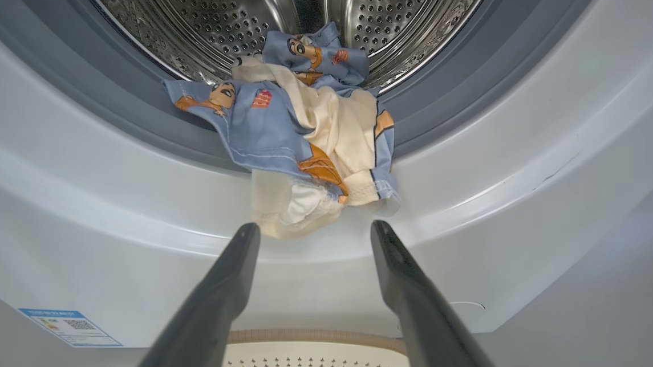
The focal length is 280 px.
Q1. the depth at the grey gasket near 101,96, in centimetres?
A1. 16.3 cm.

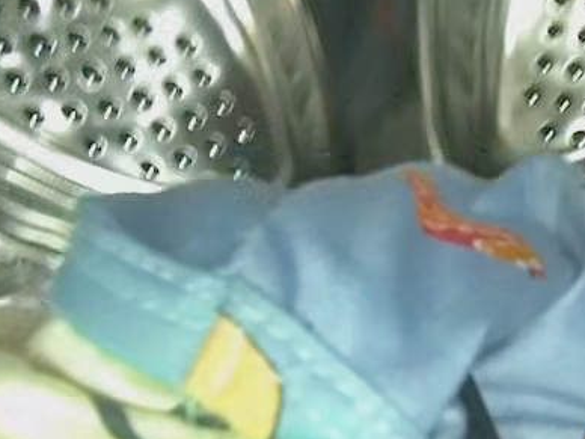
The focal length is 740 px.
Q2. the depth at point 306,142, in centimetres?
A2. 34.4 cm.

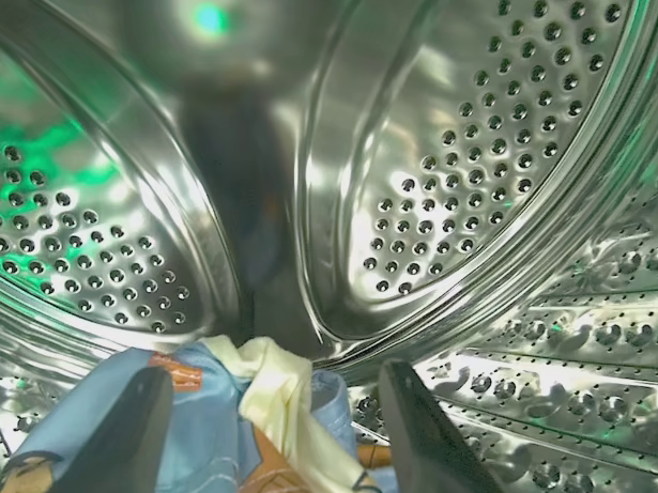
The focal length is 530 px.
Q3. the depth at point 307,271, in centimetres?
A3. 35.1 cm.

